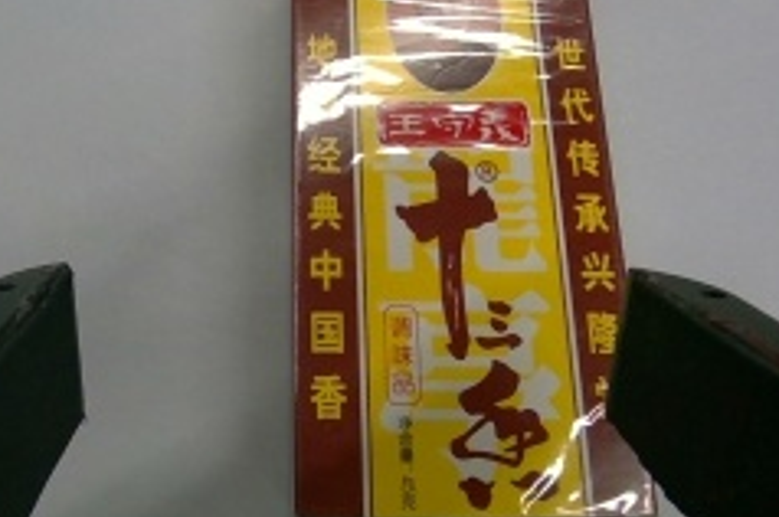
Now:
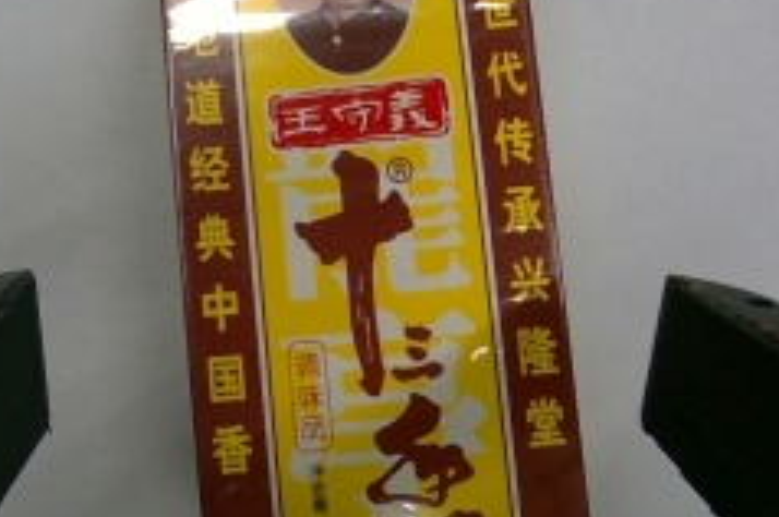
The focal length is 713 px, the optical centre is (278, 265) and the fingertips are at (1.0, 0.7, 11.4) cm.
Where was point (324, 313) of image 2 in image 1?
[418, 283]
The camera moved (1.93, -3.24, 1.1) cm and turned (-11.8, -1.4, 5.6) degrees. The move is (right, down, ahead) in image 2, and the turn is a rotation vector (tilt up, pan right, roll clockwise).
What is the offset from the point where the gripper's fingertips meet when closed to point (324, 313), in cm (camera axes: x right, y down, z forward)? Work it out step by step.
Same point in image 1: (418, 283)
Lens distortion: small
Without the rotation = (418, 283) rotated by (11.8, 1.4, -5.6) degrees = (433, 120)
Shift in y = 120 - 313 = -193 px
Pixels from centre = 120 - 265 = -145 px
Depth = (focal length · move down - pixels from centre · move ahead) / shift = (713 · (-3.24) - (-145) · 1.1) / (-193) = (-2310.12 - (-159.5)) / (-193) = -2150.62 / (-193) = 11.1 cm
Right of the camera = (x - centre x) · depth / focal length = (324 - 278) · 11.1 / 713 = 0.7 cm
Down from the camera = (y - centre y) · depth / focal length = (313 - 265) · 11.1 / 713 = 0.7 cm
Offset = (right, down, depth) - fingertips = (0.7, 0.7, 11.1) - (1.0, 0.7, 11.4) = (-0.3, 0.0, -0.3) cm
Between the fingers? yes
